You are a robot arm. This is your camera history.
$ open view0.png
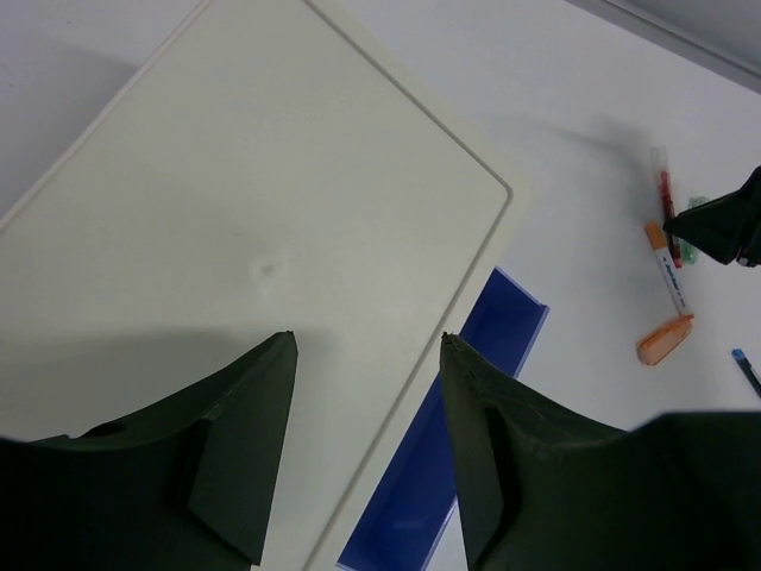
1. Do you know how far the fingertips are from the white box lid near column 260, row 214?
roughly 7.4 centimetres
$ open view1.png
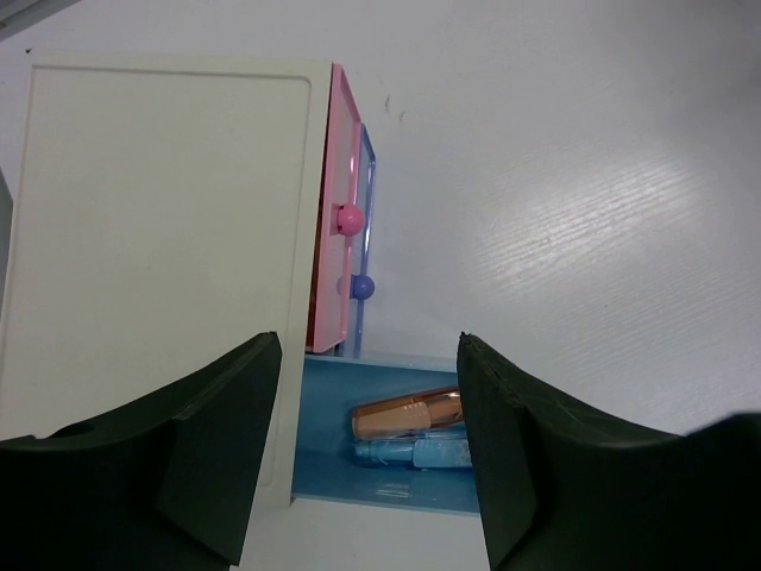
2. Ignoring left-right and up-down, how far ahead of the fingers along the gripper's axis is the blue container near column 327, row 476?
roughly 0.6 centimetres
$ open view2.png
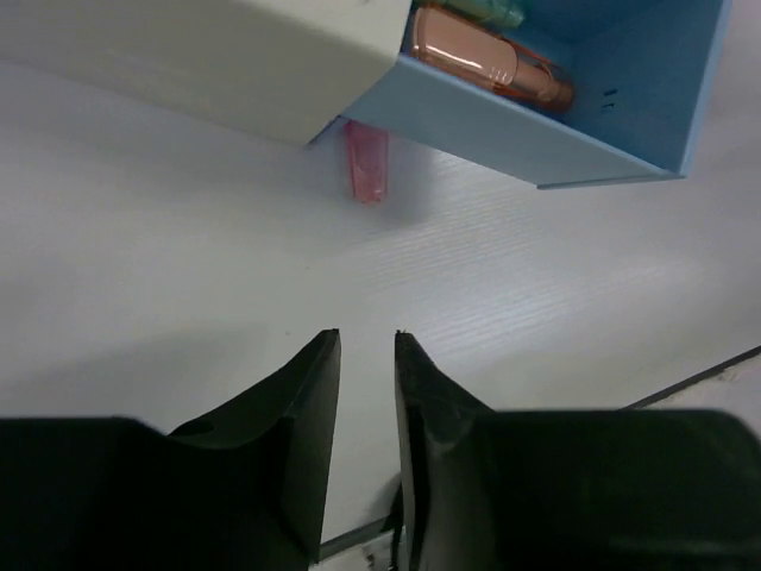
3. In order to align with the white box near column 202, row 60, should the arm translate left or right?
left
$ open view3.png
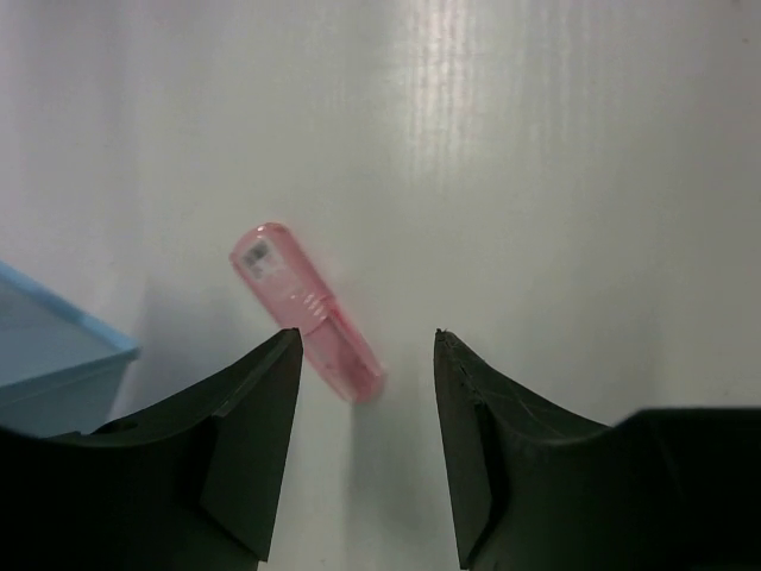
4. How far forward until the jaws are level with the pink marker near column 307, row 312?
roughly 4.0 centimetres
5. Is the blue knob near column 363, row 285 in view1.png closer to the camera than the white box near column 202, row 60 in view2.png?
no
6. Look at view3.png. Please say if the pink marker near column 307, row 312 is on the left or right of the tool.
left
